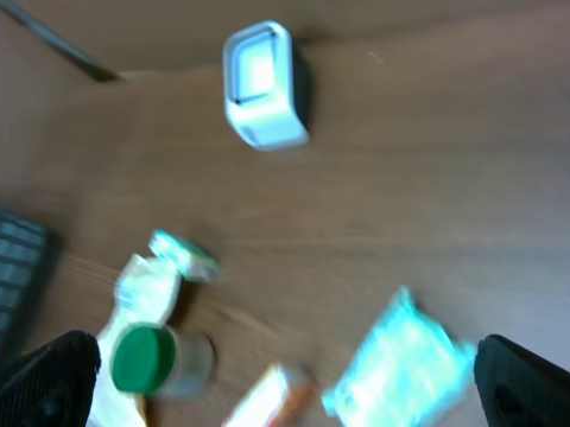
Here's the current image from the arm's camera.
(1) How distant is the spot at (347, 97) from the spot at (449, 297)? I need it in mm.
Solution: approx. 262 millimetres
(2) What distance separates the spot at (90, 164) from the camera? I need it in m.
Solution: approx. 0.755 metres
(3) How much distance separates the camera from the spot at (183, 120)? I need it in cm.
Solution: approx. 63.7 centimetres
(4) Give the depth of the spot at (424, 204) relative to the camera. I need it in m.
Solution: approx. 0.362 metres
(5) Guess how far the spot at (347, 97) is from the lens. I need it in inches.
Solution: approx. 18.3 inches
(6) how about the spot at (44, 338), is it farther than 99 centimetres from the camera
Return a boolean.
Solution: false
